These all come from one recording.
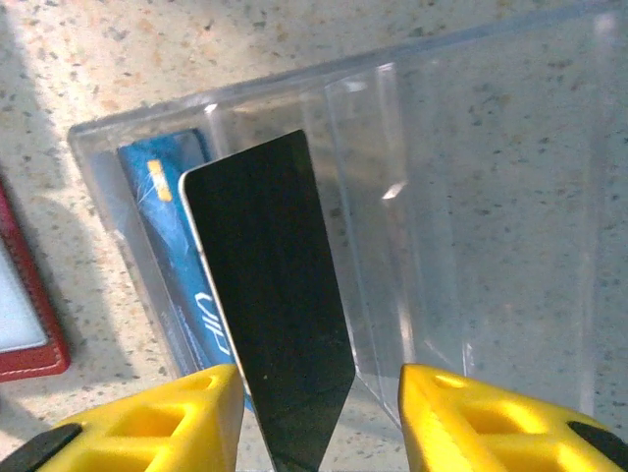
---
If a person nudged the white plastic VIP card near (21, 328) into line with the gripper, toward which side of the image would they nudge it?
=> right
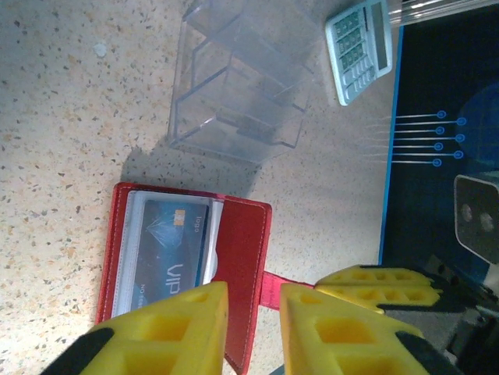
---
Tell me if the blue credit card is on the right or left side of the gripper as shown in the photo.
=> left
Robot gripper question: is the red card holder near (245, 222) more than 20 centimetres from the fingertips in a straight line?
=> no
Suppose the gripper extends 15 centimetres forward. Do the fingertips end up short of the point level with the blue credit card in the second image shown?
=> no
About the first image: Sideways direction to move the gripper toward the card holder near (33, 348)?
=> left
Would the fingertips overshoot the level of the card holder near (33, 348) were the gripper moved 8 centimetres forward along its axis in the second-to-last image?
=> yes
